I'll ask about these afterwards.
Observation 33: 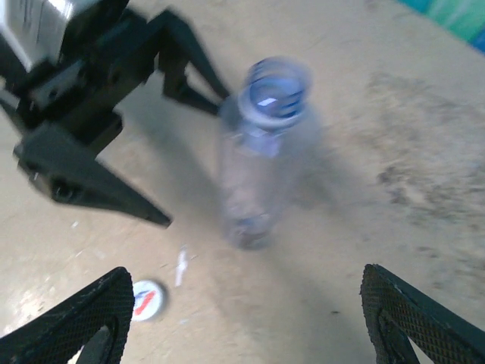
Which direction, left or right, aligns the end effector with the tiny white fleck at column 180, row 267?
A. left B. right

A. left

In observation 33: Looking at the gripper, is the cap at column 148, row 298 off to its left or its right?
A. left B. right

A. left

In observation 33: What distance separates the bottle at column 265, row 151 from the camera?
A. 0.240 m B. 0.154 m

B. 0.154 m

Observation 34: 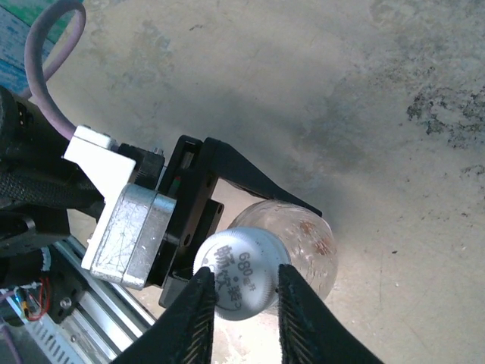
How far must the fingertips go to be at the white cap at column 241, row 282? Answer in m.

0.004 m

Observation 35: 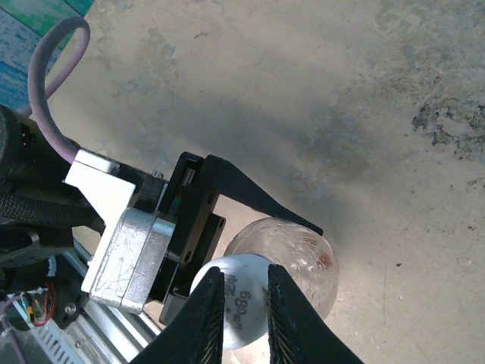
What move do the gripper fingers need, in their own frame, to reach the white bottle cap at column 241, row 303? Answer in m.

left: 0.002 m, down: 0.005 m and back: 0.004 m

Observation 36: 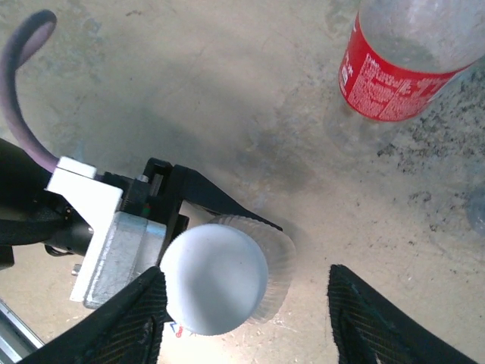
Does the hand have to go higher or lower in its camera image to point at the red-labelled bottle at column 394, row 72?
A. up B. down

A. up

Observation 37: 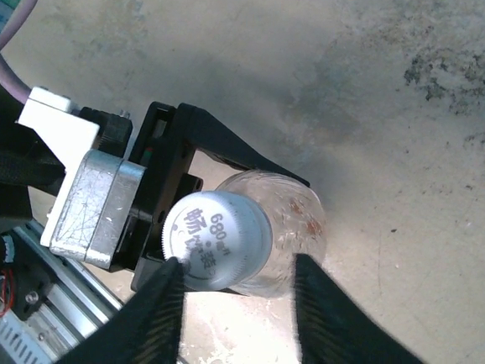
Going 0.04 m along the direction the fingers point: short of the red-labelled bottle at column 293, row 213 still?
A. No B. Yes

B. Yes

